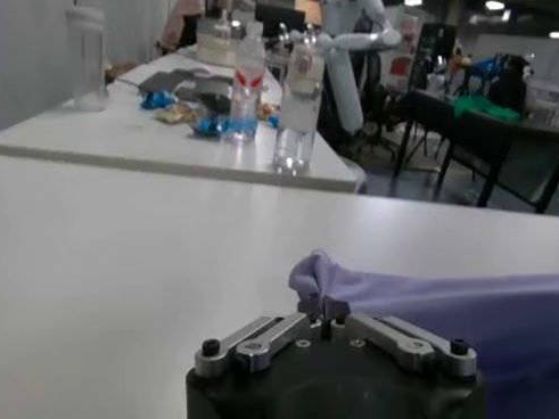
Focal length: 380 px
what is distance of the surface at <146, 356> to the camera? approx. 10.4 inches
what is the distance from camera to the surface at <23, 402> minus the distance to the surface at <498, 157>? approx. -75.9 inches
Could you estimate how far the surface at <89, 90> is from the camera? approx. 31.5 inches
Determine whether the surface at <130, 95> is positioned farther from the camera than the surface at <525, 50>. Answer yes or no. no
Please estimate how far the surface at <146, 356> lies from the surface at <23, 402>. approx. 2.8 inches
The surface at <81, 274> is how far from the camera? approx. 13.1 inches
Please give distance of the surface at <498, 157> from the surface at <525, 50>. approx. 198.2 inches
